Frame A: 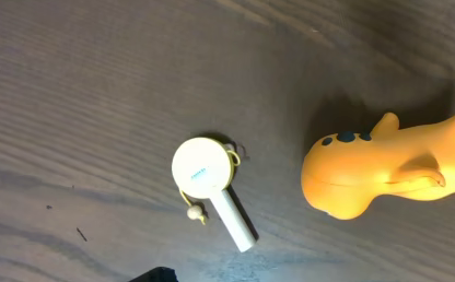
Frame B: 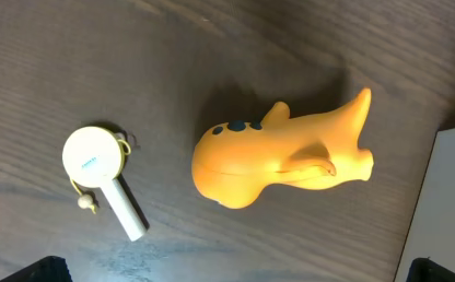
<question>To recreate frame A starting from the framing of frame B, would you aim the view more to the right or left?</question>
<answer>left</answer>
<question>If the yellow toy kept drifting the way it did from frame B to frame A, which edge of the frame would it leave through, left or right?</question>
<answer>right</answer>
